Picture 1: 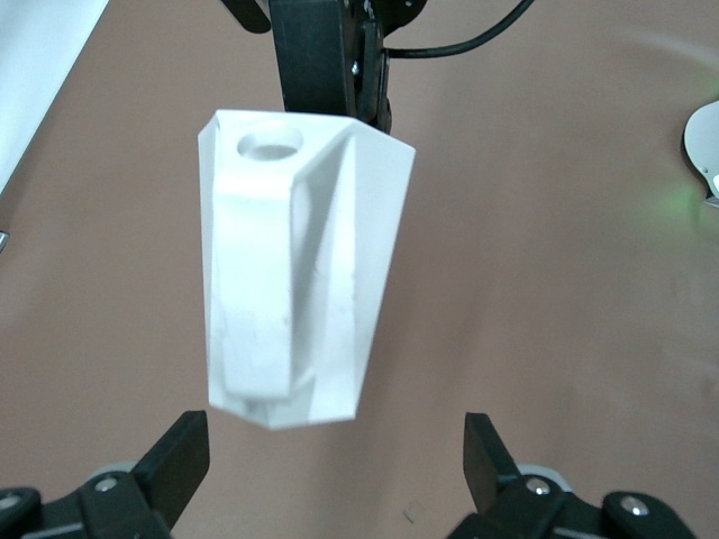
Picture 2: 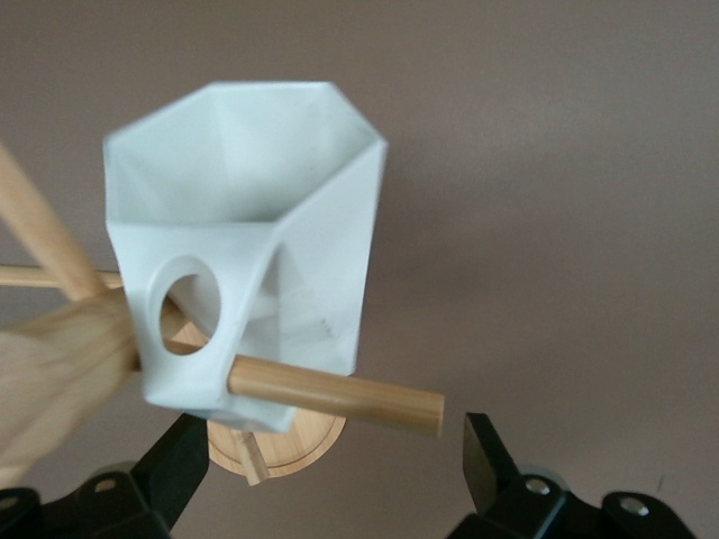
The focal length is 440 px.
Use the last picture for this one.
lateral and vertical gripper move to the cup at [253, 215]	left 1.5 inches, then up 3.4 inches
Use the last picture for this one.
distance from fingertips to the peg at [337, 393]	2.9 inches
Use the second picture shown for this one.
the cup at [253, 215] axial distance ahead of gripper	1.6 inches
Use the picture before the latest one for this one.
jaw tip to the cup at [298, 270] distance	2.6 inches
